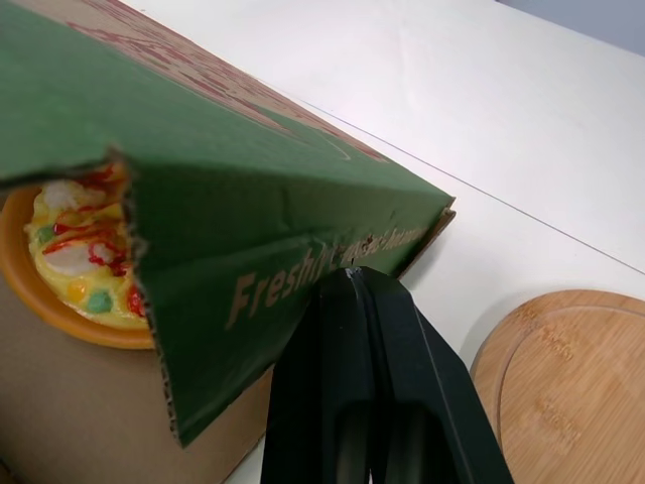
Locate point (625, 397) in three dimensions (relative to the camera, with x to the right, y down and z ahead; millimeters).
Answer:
(153, 77, 199)

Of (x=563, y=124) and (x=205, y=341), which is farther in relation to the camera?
(x=563, y=124)

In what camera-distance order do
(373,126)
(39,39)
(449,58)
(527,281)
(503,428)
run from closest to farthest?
(39,39) → (503,428) → (527,281) → (373,126) → (449,58)

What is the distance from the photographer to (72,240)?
0.201 meters

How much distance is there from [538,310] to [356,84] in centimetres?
25.3

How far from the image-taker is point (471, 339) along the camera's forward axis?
0.715ft

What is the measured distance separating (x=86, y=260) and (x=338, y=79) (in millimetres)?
268

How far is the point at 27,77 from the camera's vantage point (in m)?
0.047

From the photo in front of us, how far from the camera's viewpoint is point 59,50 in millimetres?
61

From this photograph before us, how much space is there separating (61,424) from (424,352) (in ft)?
0.601

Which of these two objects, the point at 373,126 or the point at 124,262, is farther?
the point at 373,126

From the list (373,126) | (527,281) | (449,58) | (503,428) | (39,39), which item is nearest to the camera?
(39,39)

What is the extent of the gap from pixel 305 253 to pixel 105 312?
15.1 cm

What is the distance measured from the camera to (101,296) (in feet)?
0.621

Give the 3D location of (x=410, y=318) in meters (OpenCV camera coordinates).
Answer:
(0.016, 0.014, 0.073)

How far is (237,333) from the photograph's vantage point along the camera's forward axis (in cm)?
7.0

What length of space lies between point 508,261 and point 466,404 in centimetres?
21.8

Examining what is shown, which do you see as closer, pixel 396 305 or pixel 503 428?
pixel 396 305

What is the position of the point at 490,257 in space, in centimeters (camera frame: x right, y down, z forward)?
(10.7, 0.8, 25.4)

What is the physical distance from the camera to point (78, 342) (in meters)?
0.205

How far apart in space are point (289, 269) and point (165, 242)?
0.098 feet

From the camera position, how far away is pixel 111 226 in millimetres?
209

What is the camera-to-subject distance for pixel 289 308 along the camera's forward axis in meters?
0.084
